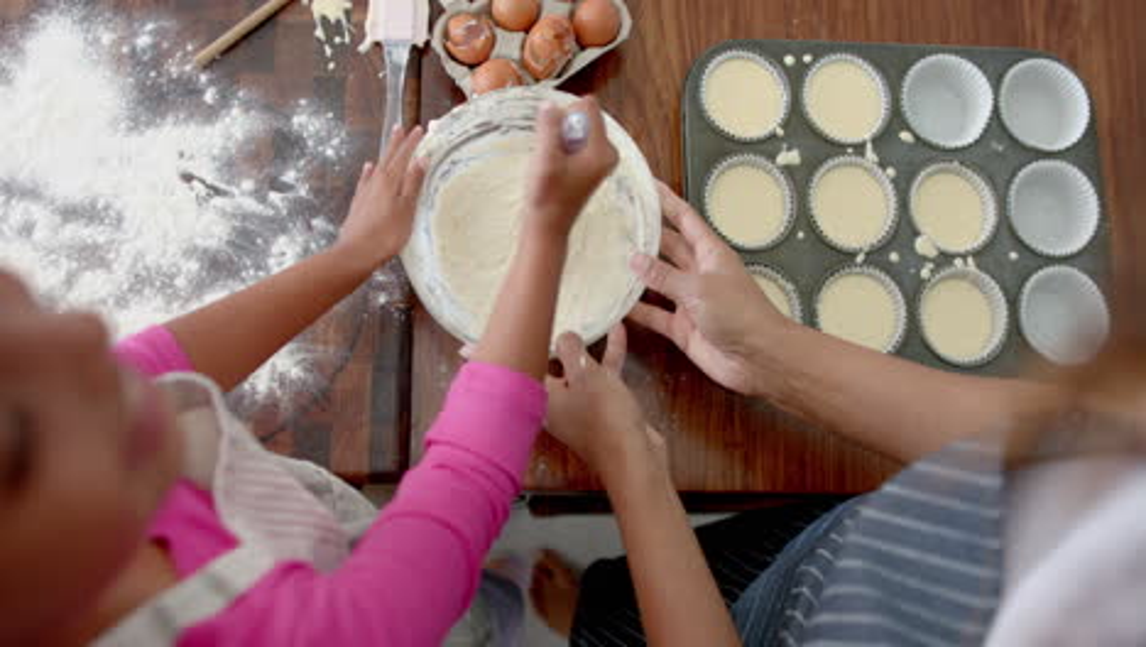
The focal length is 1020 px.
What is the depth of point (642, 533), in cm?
71.3
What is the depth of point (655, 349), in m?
0.765
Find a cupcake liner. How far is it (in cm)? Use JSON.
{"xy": [890, 290], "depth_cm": 79.2}
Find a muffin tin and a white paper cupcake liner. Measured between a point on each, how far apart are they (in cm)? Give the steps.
Muffin tin: pixel (909, 162), depth ≈ 80.8 cm
White paper cupcake liner: pixel (995, 307), depth ≈ 79.6 cm
Gap in the image plane ≈ 13.1 cm
Depth gap = 80.8 − 79.6 = 1.2 cm
Straight-line distance = √(gap in the image plane² + depth gap²) = √(13.1² + 1.2²) = 13.2 cm
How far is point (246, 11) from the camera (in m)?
0.802
